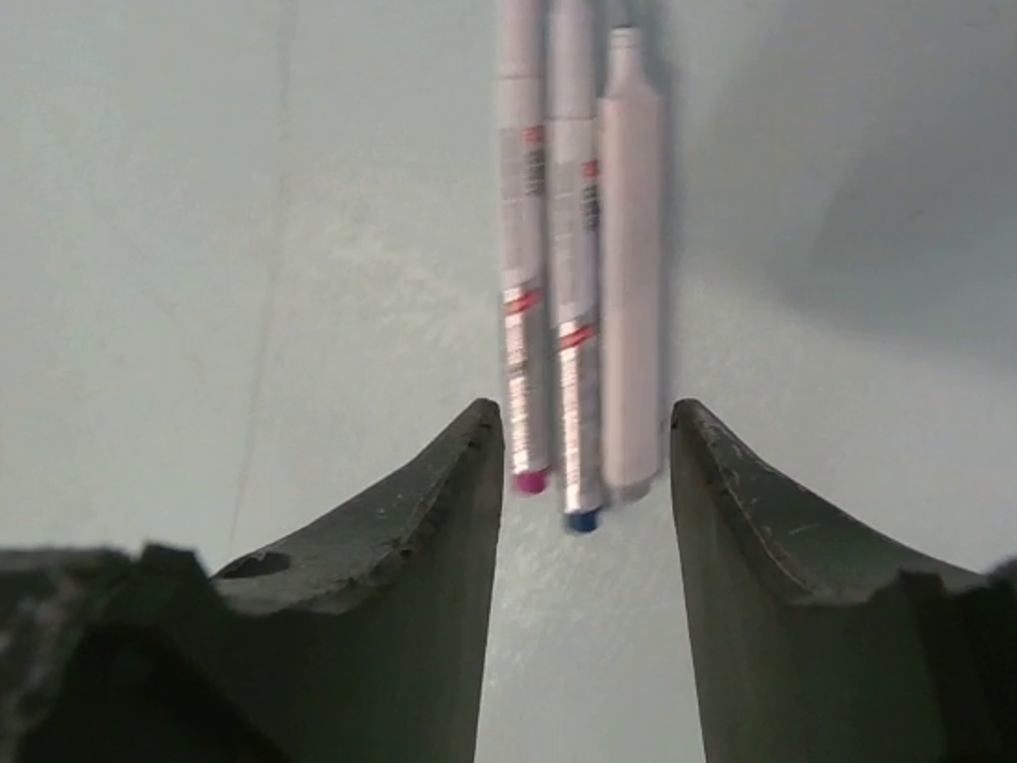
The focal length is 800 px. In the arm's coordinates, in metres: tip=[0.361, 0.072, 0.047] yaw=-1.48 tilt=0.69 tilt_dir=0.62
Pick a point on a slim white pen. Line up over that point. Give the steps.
Slim white pen: pixel (632, 106)
Going straight down, the gripper lands at: (642, 360)
Error right in the image ≈ -0.002 m
Error up in the image ≈ 0.055 m
Image right, in the arm's axes = (cos(yaw), sin(yaw)) = (cos(-1.48), sin(-1.48)) = (0.091, -0.996)
Image up, in the arm's axes = (-sin(yaw), cos(yaw)) = (0.996, 0.091)
Move = error right × image right + error up × image up = -0.002 × (0.091, -0.996) + 0.055 × (0.996, 0.091) = (0.055, 0.007) m
New position = tip + move = (0.361, 0.072) + (0.055, 0.007) = (0.416, 0.079) m
Distance to move = √(0.055² + 0.007²) = 0.055 m
Lined up before moving (within 0.02 m)? 0.055 ≥ 0.02, so no
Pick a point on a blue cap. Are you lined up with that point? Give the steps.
Blue cap: pixel (584, 519)
Going straight down, the gripper lands at: (642, 360)
Error right in the image ≈ -0.015 m
Error up in the image ≈ -0.044 m
Image right, in the arm's axes = (cos(yaw), sin(yaw)) = (cos(-1.48), sin(-1.48)) = (0.091, -0.996)
Image up, in the arm's axes = (-sin(yaw), cos(yaw)) = (0.996, 0.091)
Move = error right × image right + error up × image up = -0.015 × (0.091, -0.996) + (-0.044) × (0.996, 0.091) = (-0.045, 0.011) m
New position = tip + move = (0.361, 0.072) + (-0.045, 0.011) = (0.316, 0.083) m
Distance to move = √((-0.045)² + 0.011²) = 0.046 m
Lined up (within 0.02 m)? 0.046 ≥ 0.02, so no
